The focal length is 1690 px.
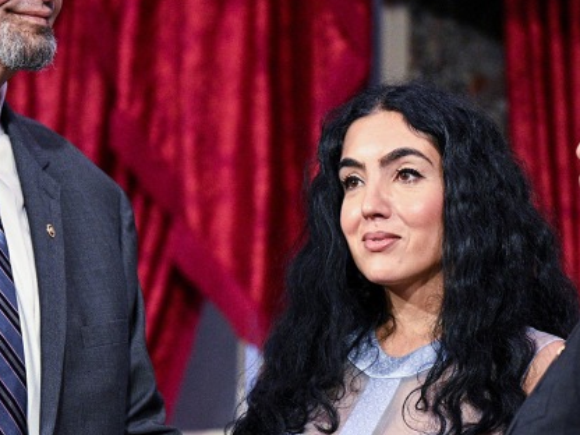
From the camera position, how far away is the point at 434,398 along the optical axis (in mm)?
2484

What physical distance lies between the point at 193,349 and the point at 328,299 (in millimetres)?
2156

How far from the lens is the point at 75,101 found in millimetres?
4420

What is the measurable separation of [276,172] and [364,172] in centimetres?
154

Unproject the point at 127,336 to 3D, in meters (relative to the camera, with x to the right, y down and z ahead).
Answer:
(-0.24, 0.18, 2.48)

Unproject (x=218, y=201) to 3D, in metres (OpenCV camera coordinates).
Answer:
(-0.18, -0.04, 4.25)

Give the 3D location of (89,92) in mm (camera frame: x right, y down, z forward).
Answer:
(-521, -325, 4399)

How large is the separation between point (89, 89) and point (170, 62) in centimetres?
23

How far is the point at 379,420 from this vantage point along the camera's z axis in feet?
8.27

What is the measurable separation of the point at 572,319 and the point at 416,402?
33 cm

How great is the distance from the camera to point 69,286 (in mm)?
2423

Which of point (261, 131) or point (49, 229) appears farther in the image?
point (261, 131)

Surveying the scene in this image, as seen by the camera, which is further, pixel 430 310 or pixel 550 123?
pixel 550 123

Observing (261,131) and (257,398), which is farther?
(261,131)

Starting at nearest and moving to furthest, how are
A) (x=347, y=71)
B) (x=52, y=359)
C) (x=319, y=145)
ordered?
1. (x=52, y=359)
2. (x=319, y=145)
3. (x=347, y=71)

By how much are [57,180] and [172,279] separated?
1771 millimetres

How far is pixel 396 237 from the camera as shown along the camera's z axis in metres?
2.61

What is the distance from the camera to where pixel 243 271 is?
166 inches

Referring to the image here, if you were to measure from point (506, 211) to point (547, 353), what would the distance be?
262 mm

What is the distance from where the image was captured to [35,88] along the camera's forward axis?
14.6ft

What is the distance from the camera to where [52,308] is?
7.69 ft

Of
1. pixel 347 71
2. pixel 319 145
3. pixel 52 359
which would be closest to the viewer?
pixel 52 359

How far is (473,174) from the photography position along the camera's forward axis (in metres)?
2.66
